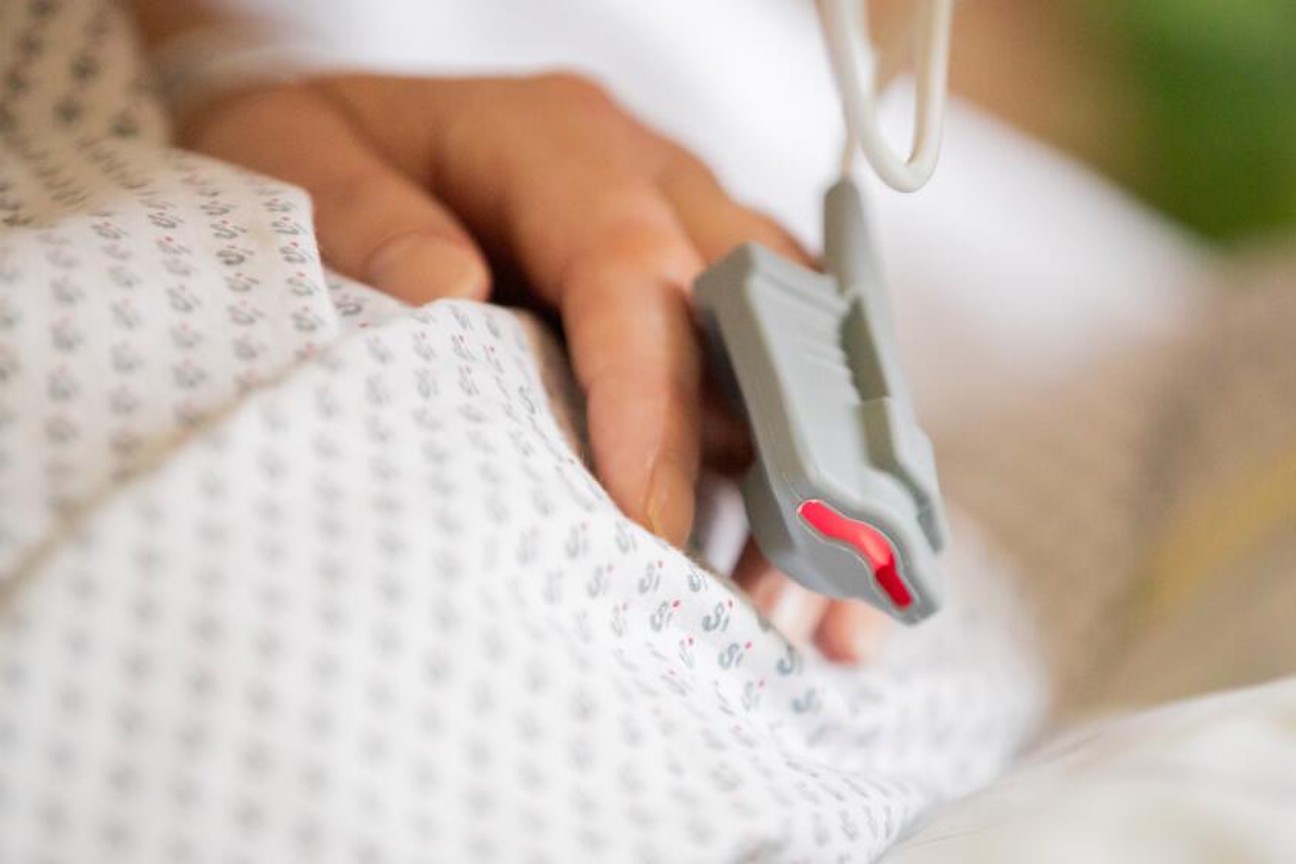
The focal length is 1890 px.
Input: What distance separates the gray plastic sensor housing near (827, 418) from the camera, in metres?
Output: I'd say 0.250 metres.
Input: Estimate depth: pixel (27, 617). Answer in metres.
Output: Maybe 0.202 metres.
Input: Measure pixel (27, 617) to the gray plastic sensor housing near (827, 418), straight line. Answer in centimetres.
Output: Just about 10.4 centimetres.
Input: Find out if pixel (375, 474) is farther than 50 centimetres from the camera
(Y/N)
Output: N.
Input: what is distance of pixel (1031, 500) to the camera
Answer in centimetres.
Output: Maybe 36.5 centimetres.
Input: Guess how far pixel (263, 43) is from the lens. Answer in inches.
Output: Maybe 13.7 inches.
